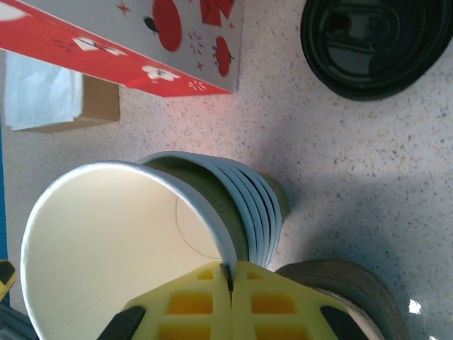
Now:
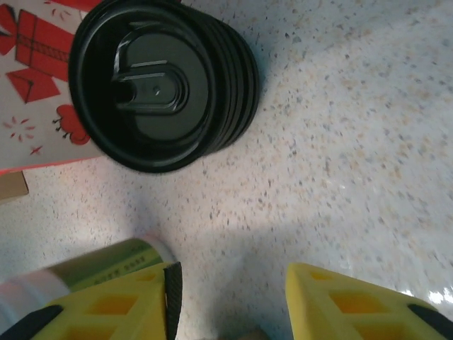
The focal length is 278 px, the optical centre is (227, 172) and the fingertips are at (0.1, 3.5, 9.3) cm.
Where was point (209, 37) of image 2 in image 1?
out of view
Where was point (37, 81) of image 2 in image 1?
[211, 8]
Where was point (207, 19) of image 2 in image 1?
out of view
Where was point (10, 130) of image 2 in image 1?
[191, 41]
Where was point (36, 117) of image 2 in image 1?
[205, 38]
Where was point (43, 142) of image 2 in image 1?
[205, 61]
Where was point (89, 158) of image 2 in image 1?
[218, 92]
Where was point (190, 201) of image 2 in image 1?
[317, 145]
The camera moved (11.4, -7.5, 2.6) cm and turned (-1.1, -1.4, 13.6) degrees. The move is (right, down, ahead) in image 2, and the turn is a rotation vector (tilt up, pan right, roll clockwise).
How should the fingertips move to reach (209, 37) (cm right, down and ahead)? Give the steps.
Match in image 1: out of view, so can't triangulate
Depth ≈ 13.7 cm
Right of the camera = (x - centre x) × depth / focal length = (209 - 227) × 13.7 / 278 = -0.9 cm
Down from the camera = (y - centre y) × depth / focal length = (37 - 172) × 13.7 / 278 = -6.7 cm
Offset = (right, down, depth) - fingertips = (-0.9, -6.7, 13.7) - (0.1, 3.5, 9.3) = (-1.0, -10.2, 4.4) cm
If I closed now, would that point be between the fingertips? no
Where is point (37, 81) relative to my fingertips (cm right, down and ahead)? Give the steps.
Match in image 1: (211, 8)
Lens distortion: small
Corrected for the turn = (211, 8) rotated by (1.1, 1.4, -13.6) degrees = (179, 9)
Disparity in x = 179 - 37 = 142 px
Pixels from centre = 179 - 227 = -48 px
Depth = (focal length × move right - pixels from centre × move ahead) / disparity = (278 × 11.4 - (-48) × 2.6) / 142 = (3169.2 - (-124.8)) / 142 = 3294 / 142 = 23.2 cm
Right of the camera ≈ -16.1 cm
Down from the camera ≈ -7.8 cm
Offset = (right, down, depth) - fingertips = (-16.1, -7.8, 23.2) - (0.1, 3.5, 9.3) = (-16.2, -11.3, 13.9) cm
If I closed now, would that point be between the fingertips? no
